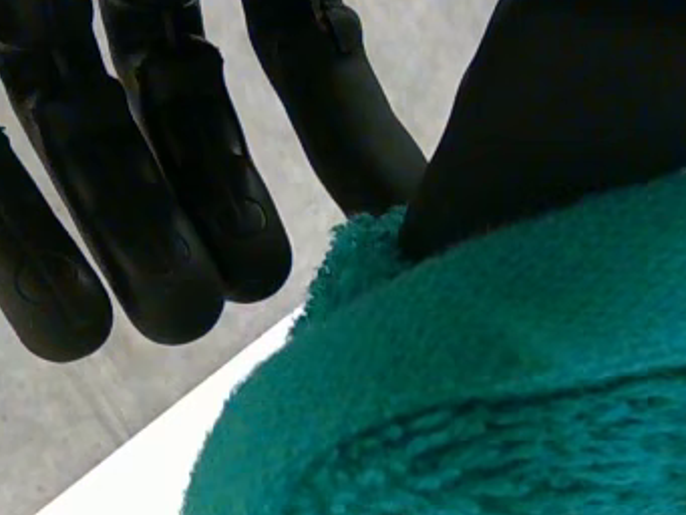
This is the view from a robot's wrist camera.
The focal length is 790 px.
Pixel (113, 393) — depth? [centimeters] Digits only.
69.2
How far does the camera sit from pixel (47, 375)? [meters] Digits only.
0.650
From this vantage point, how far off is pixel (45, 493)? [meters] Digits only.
0.655
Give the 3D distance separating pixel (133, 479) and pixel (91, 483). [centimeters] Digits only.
4.4
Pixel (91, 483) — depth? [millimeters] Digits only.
635
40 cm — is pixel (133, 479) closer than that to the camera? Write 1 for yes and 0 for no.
0
